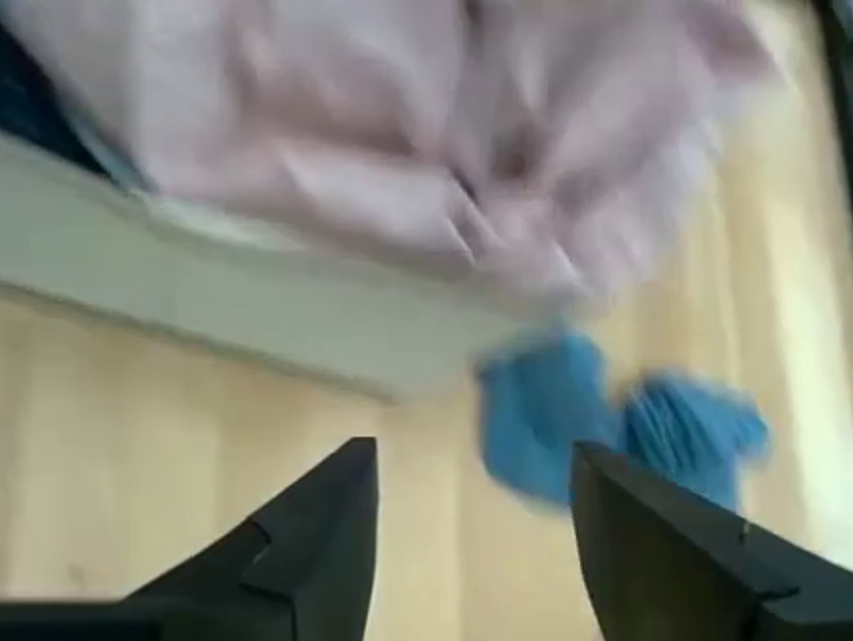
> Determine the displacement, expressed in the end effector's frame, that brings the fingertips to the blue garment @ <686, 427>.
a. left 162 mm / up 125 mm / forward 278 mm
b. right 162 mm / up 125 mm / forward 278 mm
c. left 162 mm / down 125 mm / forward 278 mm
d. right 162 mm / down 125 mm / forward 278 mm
d.
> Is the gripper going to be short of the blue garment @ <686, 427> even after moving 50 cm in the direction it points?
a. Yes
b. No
b.
